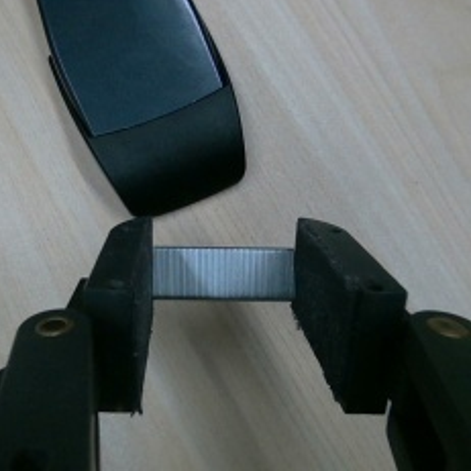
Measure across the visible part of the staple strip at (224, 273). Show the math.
Actual span ≈ 1.1 cm
Opposite edges: (224, 247), (224, 298)
Apparent span = 298 − 247 = 51 px
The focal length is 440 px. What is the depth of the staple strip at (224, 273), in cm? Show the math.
Depth = focal length × actual span / apparent span = 440 × 1.1 / 51 = 9.5 cm
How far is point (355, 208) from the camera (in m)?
0.141
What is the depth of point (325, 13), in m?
0.154
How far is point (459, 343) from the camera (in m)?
0.064
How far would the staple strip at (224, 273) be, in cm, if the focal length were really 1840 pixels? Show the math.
Depth = focal length × actual span / apparent span = 1840 × 1.1 / 51 = 39.7 cm
